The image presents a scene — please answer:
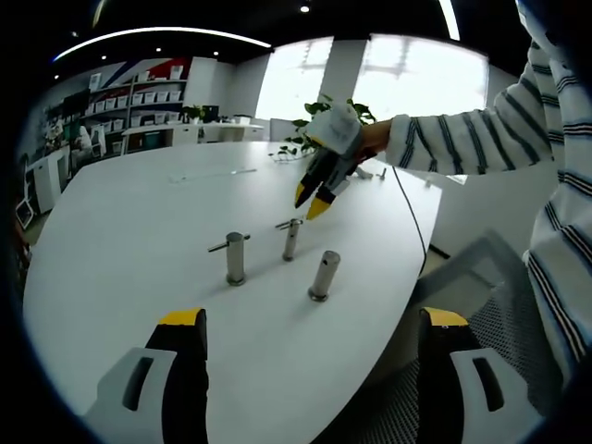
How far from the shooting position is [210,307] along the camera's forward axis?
0.593 feet

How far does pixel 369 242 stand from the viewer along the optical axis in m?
0.377

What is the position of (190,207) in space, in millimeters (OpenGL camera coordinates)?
(-240, 38, -342)

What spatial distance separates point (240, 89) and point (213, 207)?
534.4 centimetres

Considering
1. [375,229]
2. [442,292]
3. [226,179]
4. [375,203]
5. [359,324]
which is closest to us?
[359,324]

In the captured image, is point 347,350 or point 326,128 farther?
point 326,128

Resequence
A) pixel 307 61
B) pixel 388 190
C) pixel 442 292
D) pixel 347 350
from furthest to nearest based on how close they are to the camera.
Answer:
pixel 307 61 → pixel 388 190 → pixel 442 292 → pixel 347 350

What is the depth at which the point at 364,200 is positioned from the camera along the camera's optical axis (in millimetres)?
605

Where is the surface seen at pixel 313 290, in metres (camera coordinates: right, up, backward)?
(0.005, -0.078, -0.230)

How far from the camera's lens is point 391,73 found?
1.849 metres

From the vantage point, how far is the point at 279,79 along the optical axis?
3.152 meters

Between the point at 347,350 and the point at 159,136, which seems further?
the point at 159,136

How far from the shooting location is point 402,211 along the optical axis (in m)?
0.608

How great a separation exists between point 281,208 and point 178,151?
27.59 inches

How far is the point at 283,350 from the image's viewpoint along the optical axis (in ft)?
0.532

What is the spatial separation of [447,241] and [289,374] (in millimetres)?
2488

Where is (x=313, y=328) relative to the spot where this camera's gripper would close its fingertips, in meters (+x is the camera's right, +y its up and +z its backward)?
(0.000, -0.052, -0.076)

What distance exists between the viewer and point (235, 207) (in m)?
0.380

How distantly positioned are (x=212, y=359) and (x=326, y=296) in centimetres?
15.4

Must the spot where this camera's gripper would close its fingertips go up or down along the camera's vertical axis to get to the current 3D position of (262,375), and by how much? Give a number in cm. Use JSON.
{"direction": "down", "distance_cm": 7.3}

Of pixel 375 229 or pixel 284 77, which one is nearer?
pixel 375 229

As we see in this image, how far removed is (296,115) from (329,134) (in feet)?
11.334

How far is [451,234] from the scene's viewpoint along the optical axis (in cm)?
190.4

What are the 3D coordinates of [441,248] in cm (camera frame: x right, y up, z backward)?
(163.6, -27.0, -202.3)

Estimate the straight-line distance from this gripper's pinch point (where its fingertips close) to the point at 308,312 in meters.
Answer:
0.103

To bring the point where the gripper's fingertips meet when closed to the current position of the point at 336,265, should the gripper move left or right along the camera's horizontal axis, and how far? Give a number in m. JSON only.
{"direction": "right", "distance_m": 0.025}

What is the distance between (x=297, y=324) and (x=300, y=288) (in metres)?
0.055
